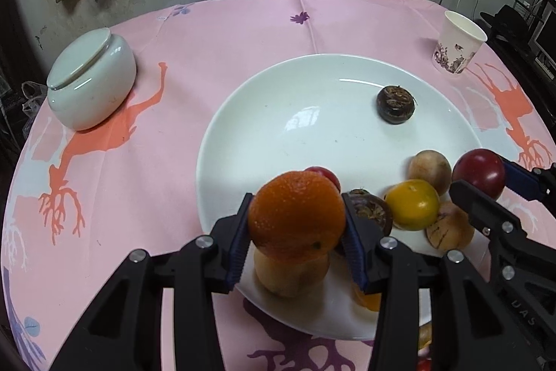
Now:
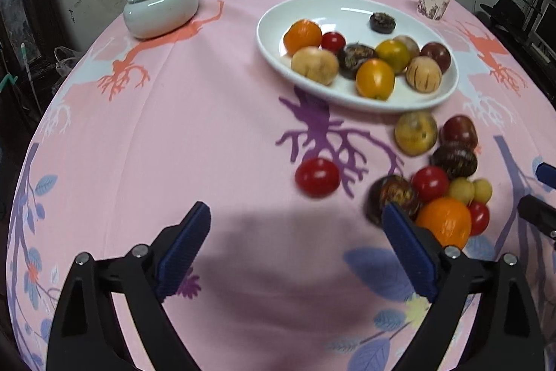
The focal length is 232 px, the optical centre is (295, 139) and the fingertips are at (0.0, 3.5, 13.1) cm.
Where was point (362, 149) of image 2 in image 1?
[351, 355]
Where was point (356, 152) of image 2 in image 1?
[344, 363]
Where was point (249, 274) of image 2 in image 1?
out of view
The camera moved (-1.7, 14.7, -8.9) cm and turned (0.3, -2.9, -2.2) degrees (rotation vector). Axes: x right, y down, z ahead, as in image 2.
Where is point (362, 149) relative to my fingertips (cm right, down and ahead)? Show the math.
In image 1: (351, 355)
Lens distortion: too large to triangulate
Depth by eye ≈ 19.2 cm
Right of the camera ≈ 5.7 cm
Down from the camera ≈ 0.9 cm
From the fingertips = (right, down, depth) − fingertips = (5.7, 0.9, 19.2) − (0.0, 3.5, 13.1) = (5.7, -2.6, 6.1) cm
Would the fingertips close on that exact spot? no
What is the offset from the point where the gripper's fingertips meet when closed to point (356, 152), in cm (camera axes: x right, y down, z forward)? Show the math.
In image 1: (344, 363)
Lens distortion: too large to triangulate
Depth by eye ≈ 18.8 cm
Right of the camera ≈ 5.1 cm
Down from the camera ≈ 1.1 cm
From the fingertips = (right, down, depth) − fingertips = (5.1, 1.1, 18.8) − (0.0, 3.5, 13.1) = (5.1, -2.4, 5.7) cm
Would the fingertips close on that exact spot? no
